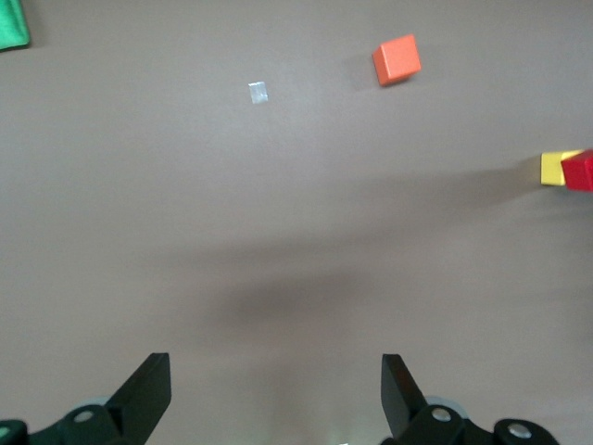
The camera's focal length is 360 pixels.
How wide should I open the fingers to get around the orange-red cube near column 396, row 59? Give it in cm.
Approx. 6.2 centimeters.
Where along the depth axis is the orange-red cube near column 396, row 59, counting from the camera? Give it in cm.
Approx. 51.0 centimeters.
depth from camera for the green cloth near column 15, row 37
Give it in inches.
Approx. 20.1 inches.
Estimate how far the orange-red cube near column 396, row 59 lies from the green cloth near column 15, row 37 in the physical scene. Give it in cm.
Approx. 54.5 centimeters.
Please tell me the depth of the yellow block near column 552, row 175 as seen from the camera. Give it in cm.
Approx. 57.8 centimeters.
